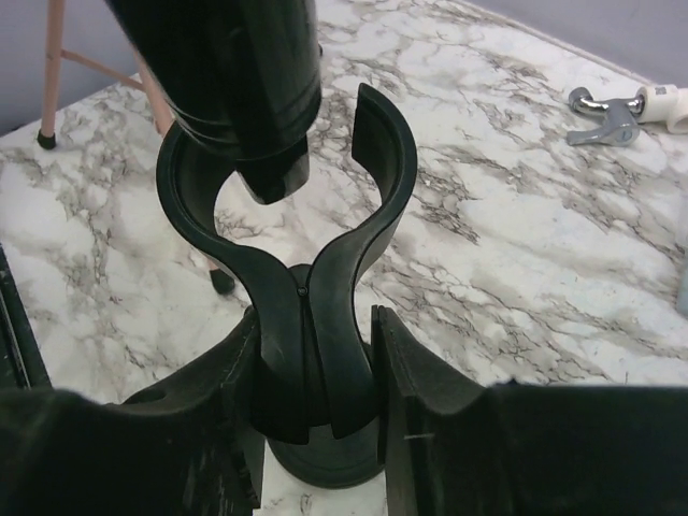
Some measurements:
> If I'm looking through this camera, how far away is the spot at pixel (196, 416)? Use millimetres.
63
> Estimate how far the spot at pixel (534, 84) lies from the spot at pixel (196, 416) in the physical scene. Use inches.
23.0
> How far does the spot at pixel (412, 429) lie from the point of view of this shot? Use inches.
2.5
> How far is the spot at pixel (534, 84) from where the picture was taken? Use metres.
0.525
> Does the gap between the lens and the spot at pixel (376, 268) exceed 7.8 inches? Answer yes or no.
yes
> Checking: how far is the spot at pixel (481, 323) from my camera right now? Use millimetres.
355
